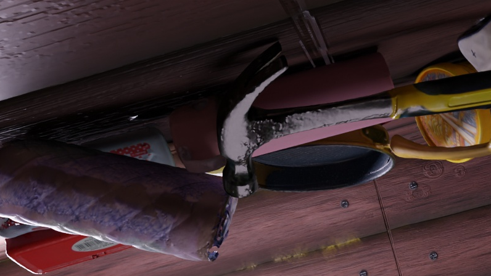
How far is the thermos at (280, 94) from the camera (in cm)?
50.7
